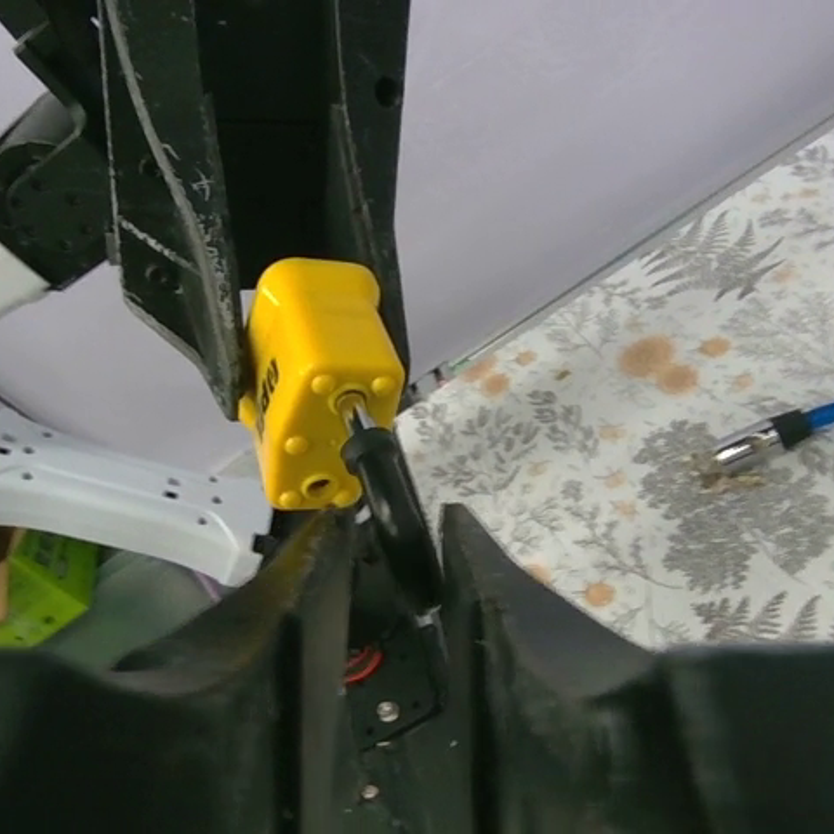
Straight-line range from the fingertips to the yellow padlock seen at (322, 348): 1.4 inches.
